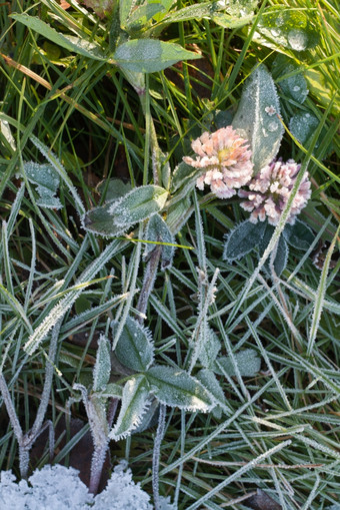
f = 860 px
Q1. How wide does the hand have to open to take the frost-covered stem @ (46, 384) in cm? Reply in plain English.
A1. Just about 0.3 cm.

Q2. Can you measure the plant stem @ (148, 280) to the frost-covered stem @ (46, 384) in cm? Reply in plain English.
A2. About 5.5 cm, straight-line.

